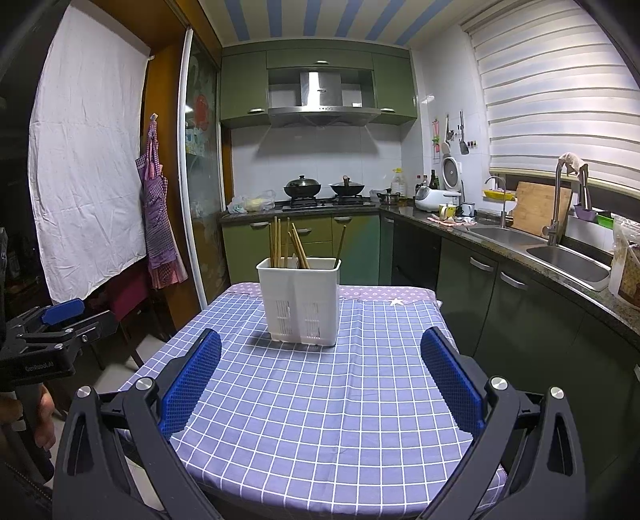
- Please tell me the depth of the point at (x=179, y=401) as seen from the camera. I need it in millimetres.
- Close to 71 mm.
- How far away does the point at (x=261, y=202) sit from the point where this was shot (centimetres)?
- 203.9 cm.
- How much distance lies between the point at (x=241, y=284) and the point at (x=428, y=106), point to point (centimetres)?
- 218.6 cm
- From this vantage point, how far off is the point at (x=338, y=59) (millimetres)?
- The depth is 1604 mm.
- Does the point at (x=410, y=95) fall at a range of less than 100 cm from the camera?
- no
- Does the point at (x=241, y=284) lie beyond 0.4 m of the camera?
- yes
